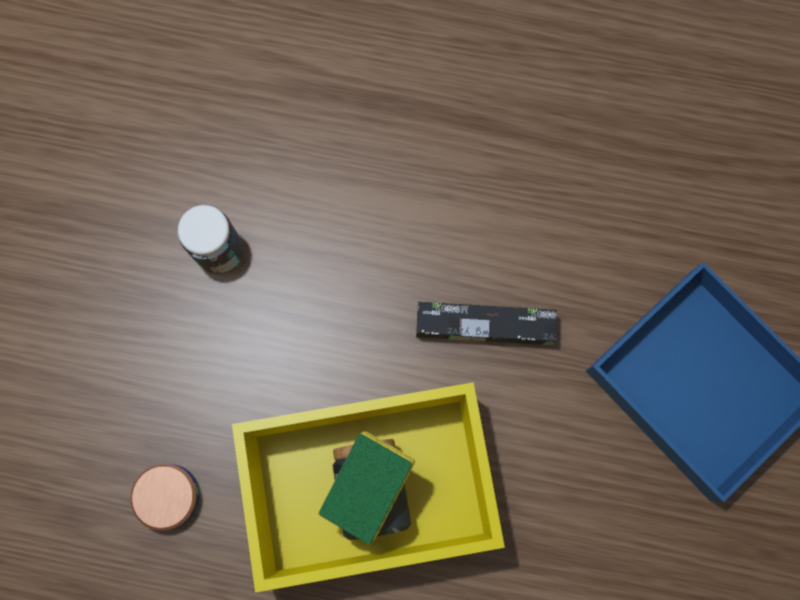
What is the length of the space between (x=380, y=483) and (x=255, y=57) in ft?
2.13

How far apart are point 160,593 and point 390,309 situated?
0.48 m

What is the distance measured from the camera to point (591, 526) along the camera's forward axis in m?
1.24

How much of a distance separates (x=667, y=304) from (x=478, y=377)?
0.28 m

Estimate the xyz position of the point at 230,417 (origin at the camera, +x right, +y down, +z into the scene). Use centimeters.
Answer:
(-22.9, 15.9, 126.8)

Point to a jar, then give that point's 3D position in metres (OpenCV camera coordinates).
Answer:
(210,239), at (-0.241, -0.077, 1.194)

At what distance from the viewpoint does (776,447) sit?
1.21m

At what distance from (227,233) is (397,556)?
0.45 m

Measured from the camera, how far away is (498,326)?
1.25m

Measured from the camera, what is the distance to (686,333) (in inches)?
50.78

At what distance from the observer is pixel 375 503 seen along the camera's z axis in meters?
1.12

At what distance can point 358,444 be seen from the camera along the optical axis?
3.699ft

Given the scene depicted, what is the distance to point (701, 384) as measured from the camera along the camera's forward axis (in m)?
1.28

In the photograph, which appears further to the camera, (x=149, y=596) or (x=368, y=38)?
(x=368, y=38)

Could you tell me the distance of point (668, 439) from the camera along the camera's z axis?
3.976ft

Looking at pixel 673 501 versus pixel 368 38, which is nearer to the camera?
pixel 673 501

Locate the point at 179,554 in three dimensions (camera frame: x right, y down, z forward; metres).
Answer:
(-0.290, 0.334, 1.234)

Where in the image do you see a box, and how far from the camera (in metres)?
(486, 323), 1.253 metres

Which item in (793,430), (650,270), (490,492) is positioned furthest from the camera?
(650,270)
